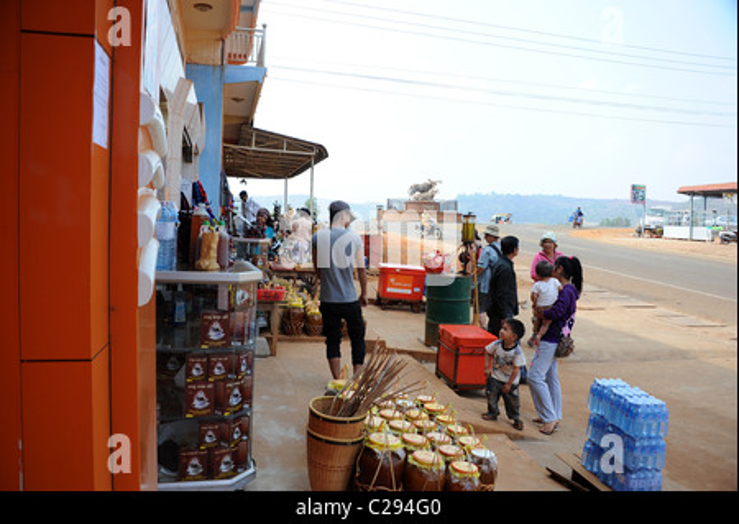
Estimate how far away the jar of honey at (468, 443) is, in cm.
307.0
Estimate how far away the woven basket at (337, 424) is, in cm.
279.3
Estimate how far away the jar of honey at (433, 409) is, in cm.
357.2
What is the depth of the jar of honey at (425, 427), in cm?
327.3
